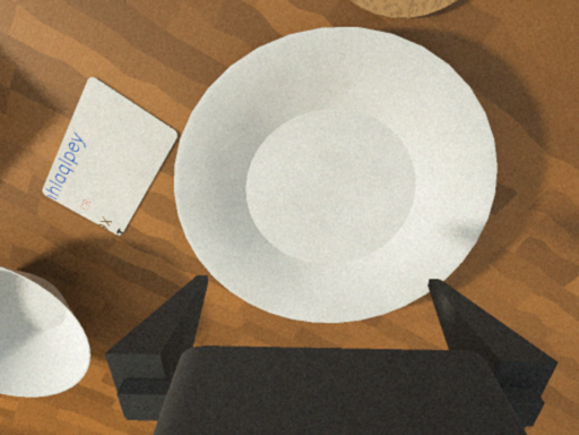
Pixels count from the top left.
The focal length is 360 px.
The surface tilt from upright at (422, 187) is 66 deg.
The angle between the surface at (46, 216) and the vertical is 90 deg.
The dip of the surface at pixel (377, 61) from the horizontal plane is 20 deg.
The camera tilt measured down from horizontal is 62 deg.
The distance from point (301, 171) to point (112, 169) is 11.5 centimeters.
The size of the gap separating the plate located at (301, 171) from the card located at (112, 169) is 1.8 centimeters.
